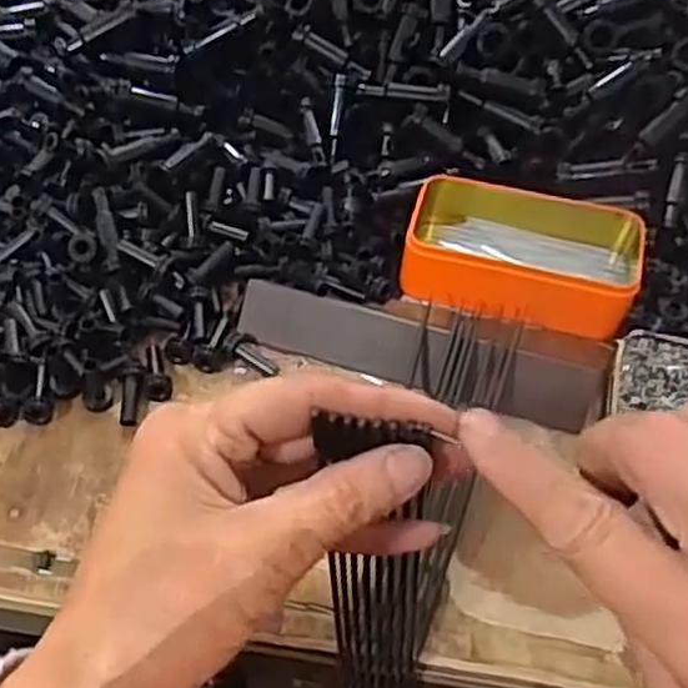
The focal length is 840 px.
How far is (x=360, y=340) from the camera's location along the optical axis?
53.2 cm

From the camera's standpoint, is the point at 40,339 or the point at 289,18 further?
the point at 289,18

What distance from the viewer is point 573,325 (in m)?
0.552

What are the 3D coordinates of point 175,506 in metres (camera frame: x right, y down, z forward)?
(-0.048, 0.046, 0.236)

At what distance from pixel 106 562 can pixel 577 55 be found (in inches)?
21.52

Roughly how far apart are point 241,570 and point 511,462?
0.080 meters

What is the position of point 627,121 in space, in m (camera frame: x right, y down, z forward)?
(0.196, -0.156, 0.613)

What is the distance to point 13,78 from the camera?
0.598m

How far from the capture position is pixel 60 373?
19.56 inches

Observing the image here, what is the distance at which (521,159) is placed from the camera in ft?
1.987

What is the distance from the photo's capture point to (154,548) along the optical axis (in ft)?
0.755

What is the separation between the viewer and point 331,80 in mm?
628

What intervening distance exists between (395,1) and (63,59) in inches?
10.17

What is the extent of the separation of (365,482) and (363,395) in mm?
26

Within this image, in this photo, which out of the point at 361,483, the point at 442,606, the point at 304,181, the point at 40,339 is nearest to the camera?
the point at 361,483

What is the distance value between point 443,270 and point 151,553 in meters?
0.373

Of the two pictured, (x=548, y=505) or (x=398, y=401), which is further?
(x=398, y=401)

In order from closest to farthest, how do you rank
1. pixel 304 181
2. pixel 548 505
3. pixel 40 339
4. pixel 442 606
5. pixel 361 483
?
pixel 548 505
pixel 361 483
pixel 442 606
pixel 40 339
pixel 304 181

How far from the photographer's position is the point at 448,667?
42.7 centimetres

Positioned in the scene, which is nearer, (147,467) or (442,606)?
(147,467)

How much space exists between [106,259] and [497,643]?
32.2 centimetres

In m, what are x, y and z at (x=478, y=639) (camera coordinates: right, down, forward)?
(0.067, 0.148, 0.434)

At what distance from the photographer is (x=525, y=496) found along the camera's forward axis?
0.758 feet
